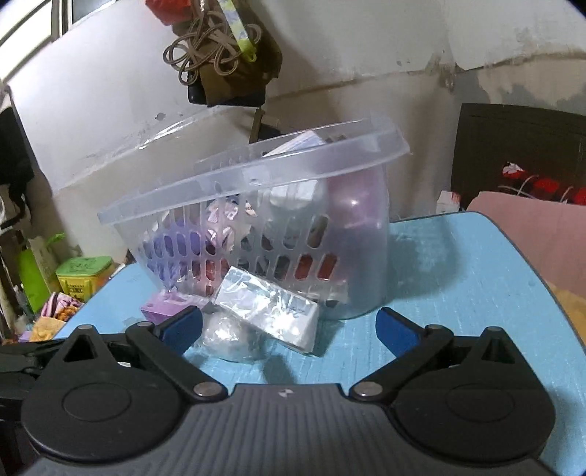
Find out if the spot at (399, 23) is farther than 200 cm from the camera
A: No
B: Yes
A: No
Give me the range from the camera to the spot at (149, 40).
A: 16 cm
B: 69 cm
C: 33 cm
D: 8 cm
B: 69 cm
Estimate the true distance between the spot at (73, 245) and the spot at (399, 23).
A: 270 cm
B: 436 cm
C: 168 cm
D: 703 cm
C: 168 cm
Camera-wise, the spot at (73, 245) or the spot at (295, 166), which is closer?
A: the spot at (295, 166)
B: the spot at (73, 245)
A: the spot at (295, 166)
